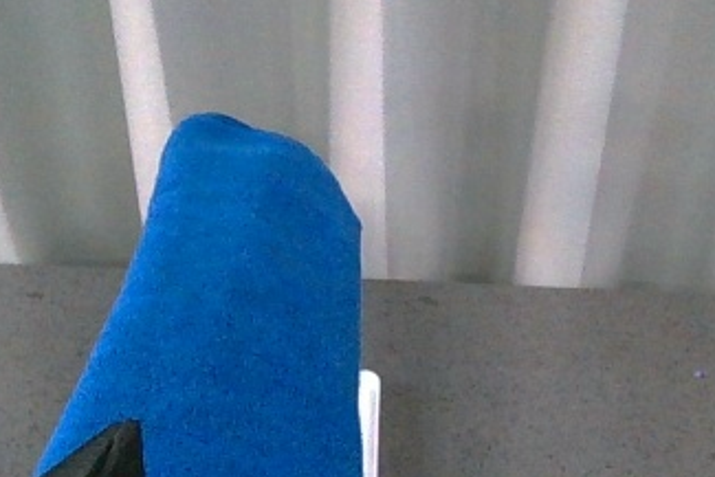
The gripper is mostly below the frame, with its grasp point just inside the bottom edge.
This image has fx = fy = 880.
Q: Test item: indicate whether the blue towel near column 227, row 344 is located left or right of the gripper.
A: left
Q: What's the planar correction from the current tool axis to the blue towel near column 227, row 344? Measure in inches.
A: left 2.9 inches, down 4.2 inches
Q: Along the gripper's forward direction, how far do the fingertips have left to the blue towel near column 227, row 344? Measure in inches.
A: 7.1 inches
